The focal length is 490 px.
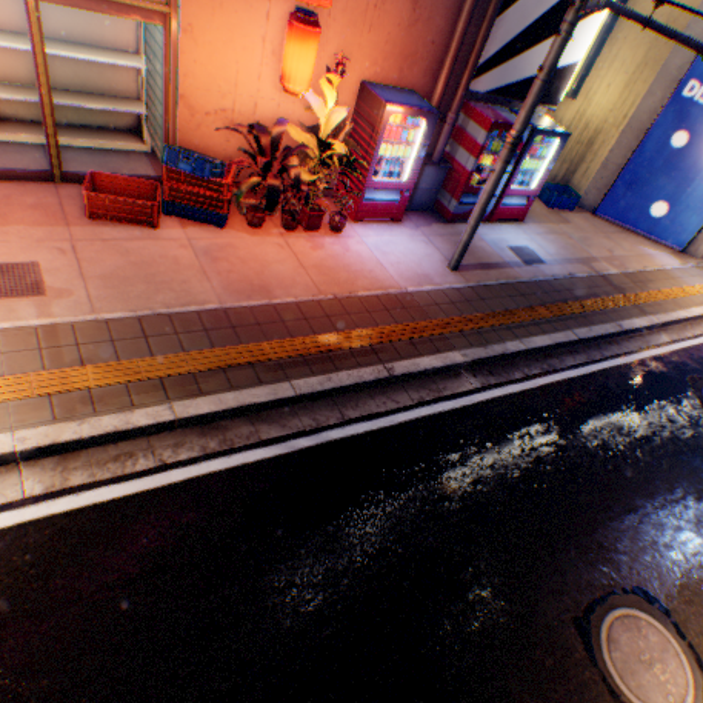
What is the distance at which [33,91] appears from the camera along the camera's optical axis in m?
8.20

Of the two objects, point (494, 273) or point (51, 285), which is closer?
point (51, 285)

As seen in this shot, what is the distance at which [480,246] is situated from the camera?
1023 centimetres

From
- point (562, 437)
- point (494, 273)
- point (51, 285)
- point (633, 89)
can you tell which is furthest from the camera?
point (633, 89)

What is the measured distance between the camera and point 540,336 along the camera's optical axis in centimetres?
835

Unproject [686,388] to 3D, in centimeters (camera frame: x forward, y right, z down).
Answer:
(883, 627, 71)

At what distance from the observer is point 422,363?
6.94 meters

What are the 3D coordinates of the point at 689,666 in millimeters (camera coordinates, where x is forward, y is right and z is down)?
(4771, 3598, 3350)

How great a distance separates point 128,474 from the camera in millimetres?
4830

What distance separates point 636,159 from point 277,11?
9646 mm

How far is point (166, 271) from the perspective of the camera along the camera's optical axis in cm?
693

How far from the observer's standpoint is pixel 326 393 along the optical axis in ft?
20.2

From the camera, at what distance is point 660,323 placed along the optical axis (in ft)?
33.2

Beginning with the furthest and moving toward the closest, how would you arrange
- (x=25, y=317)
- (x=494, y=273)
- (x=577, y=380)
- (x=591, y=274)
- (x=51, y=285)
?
(x=591, y=274)
(x=494, y=273)
(x=577, y=380)
(x=51, y=285)
(x=25, y=317)

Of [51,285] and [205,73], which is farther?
[205,73]

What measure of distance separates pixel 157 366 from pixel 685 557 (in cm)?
687

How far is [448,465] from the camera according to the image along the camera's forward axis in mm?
5963

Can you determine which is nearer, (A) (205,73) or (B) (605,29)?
(A) (205,73)

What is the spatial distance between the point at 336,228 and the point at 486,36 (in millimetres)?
4042

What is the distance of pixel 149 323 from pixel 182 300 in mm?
611

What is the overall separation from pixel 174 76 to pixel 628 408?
855 cm

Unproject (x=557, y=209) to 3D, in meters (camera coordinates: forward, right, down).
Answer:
(13.10, 5.49, -3.69)

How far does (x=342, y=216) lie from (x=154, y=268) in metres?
3.49
